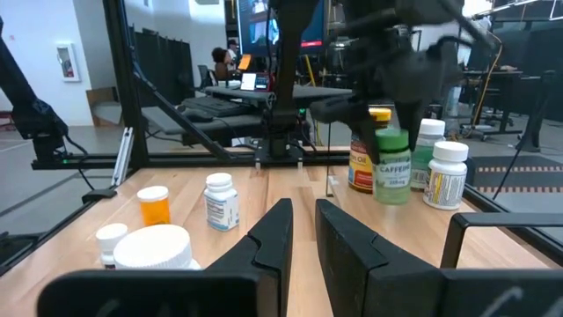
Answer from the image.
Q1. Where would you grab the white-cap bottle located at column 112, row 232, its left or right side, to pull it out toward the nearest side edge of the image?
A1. left

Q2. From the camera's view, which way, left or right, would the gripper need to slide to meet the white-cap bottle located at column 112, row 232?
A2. left

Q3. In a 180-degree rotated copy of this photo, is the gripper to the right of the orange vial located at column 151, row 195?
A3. no

